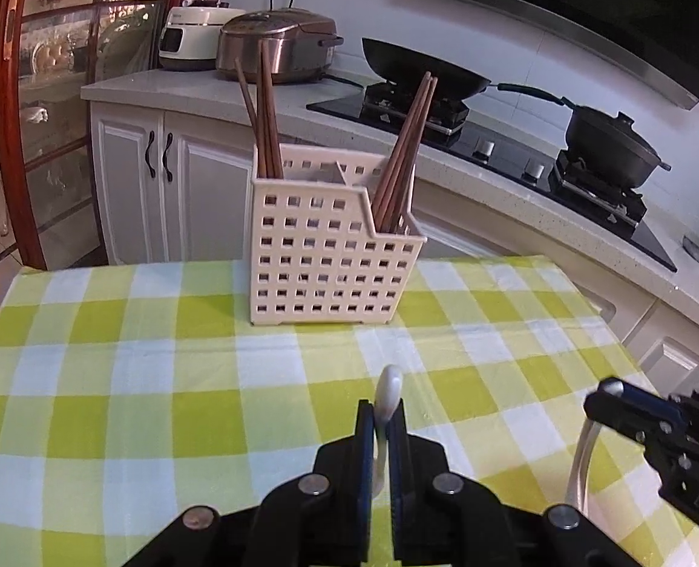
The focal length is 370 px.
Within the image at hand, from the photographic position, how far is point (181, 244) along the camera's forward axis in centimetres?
96.2

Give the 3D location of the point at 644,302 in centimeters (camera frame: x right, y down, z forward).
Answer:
(53.6, 2.1, 52.4)

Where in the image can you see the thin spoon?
(387, 391)

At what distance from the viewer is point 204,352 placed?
305 millimetres

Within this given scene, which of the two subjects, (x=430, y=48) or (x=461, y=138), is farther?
(x=430, y=48)

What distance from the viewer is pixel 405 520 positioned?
0.068 m

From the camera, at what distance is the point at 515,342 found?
397mm

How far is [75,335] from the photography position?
0.928 ft

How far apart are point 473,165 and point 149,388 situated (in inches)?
22.82

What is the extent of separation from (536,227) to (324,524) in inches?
22.93

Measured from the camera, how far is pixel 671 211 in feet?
2.797

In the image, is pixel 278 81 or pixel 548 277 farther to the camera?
pixel 278 81

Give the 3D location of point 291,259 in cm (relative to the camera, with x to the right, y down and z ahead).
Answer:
(-4.7, -2.0, 30.0)

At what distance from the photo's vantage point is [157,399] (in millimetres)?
258

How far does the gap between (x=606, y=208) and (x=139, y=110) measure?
1.124 m

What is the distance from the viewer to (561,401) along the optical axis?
337 mm

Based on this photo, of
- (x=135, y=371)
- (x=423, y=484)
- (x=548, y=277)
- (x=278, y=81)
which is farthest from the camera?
(x=278, y=81)

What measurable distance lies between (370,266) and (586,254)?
422 millimetres
